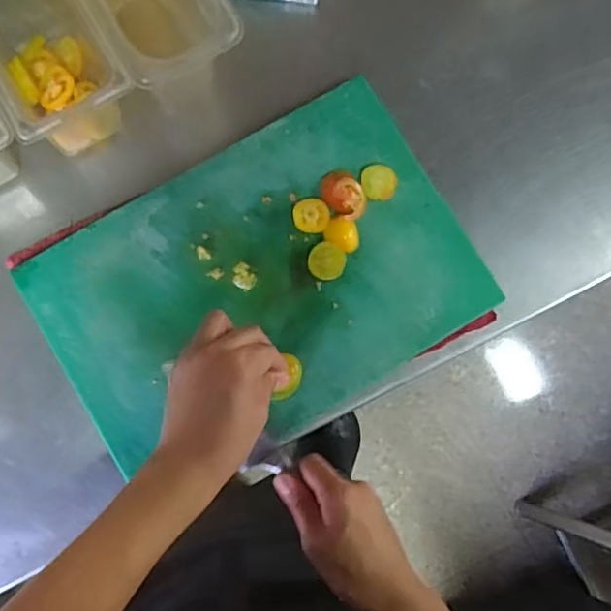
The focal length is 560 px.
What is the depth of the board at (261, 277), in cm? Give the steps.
Edges: (75, 389), (442, 196)
Actual span ≈ 38.9 cm
Apparent span = √((442 - 75)² + (389 - 196)²) = 415 px
Depth = focal length × actual span / apparent span = 560 × 38.9 / 415 = 52.5 cm
